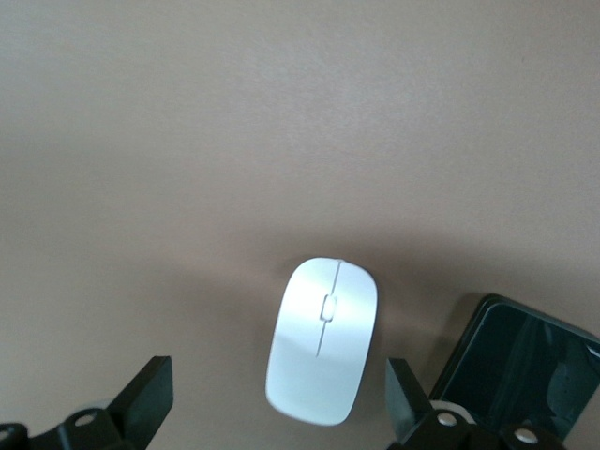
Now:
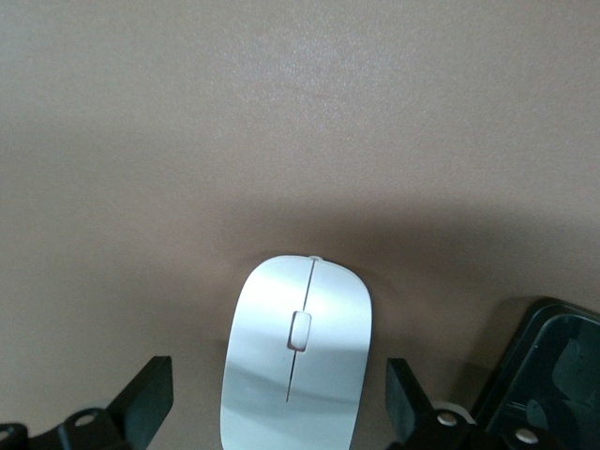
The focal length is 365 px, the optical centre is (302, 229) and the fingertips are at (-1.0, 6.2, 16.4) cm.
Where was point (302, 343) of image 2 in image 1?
[330, 316]
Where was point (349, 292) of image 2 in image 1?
[363, 283]
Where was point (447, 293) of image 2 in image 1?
[428, 288]
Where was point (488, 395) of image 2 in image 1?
[452, 359]
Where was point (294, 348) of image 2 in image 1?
[324, 319]
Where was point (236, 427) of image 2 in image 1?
[279, 377]
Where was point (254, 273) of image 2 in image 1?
[298, 269]
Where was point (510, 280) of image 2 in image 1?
[470, 282]
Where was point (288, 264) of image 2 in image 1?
[322, 263]
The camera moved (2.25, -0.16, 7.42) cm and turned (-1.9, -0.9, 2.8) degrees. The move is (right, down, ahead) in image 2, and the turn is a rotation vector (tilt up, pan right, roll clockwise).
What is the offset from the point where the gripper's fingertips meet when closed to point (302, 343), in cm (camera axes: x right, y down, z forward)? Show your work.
In image 1: (330, 316)
Lens distortion: small
Without the rotation = (330, 316) rotated by (1.9, 0.9, -2.8) degrees = (339, 302)
Shift in y = 302 - 343 = -41 px
Pixels from centre = 302 - 229 = 73 px
Depth = (focal length · move down - pixels from centre · move ahead) / shift = (365 · (-0.16) - 73 · 7.42) / (-41) = (-58.4 - 541.66) / (-41) = -600.06 / (-41) = 14.6 cm
Right of the camera = (x - centre x) · depth / focal length = (302 - 302) · 14.6 / 365 = 0.0 cm
Down from the camera = (y - centre y) · depth / focal length = (343 - 229) · 14.6 / 365 = 4.6 cm
Offset = (right, down, depth) - fingertips = (0.0, 4.6, 14.6) - (-1.0, 6.2, 16.4) = (1.0, -1.6, -1.8) cm
Between the fingers? maybe
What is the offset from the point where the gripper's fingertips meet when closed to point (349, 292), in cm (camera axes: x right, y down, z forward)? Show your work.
In image 1: (363, 283)
Lens distortion: small
Without the rotation = (363, 283) rotated by (1.9, 0.9, -2.8) degrees = (371, 268)
Shift in y = 268 - 292 = -24 px
Pixels from centre = 268 - 229 = 39 px
Depth = (focal length · move down - pixels from centre · move ahead) / shift = (365 · (-0.16) - 39 · 7.42) / (-24) = (-58.4 - 289.38) / (-24) = -347.78 / (-24) = 14.5 cm
Right of the camera = (x - centre x) · depth / focal length = (349 - 302) · 14.5 / 365 = 1.9 cm
Down from the camera = (y - centre y) · depth / focal length = (292 - 229) · 14.5 / 365 = 2.5 cm
Offset = (right, down, depth) - fingertips = (1.9, 2.5, 14.5) - (-1.0, 6.2, 16.4) = (2.9, -3.7, -1.9) cm
Between the fingers? no
